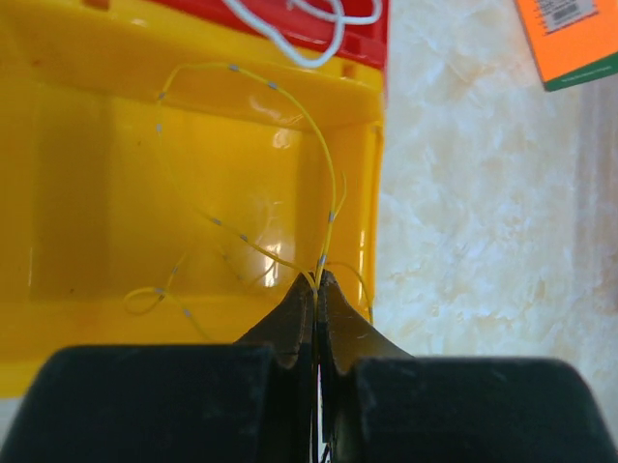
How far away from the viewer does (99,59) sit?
13.8cm

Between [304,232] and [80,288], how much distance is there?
0.391 ft

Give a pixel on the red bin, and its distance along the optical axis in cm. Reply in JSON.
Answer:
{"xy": [366, 39], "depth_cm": 15.3}

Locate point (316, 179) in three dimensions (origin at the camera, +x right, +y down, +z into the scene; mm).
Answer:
(5, -32, 230)

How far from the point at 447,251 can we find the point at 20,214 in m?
0.26

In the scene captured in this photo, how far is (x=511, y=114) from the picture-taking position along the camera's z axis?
318 millimetres

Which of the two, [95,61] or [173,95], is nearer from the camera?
[95,61]

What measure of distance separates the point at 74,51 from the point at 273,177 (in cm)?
11.1

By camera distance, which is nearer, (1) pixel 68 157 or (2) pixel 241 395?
(2) pixel 241 395

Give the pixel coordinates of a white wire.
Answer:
[310, 62]

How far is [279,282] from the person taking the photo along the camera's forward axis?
0.22 metres

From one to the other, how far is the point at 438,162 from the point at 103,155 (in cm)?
22.0

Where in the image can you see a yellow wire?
(272, 86)

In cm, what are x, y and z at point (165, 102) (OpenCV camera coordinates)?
(-7.0, -6.3, 18.4)

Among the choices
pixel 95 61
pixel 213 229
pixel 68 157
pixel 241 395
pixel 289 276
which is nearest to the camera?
pixel 241 395

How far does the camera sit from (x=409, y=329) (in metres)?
0.27

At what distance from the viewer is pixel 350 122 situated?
0.20m

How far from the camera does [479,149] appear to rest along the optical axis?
30.1cm

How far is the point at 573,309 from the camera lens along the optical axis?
37.4cm

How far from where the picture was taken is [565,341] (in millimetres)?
369
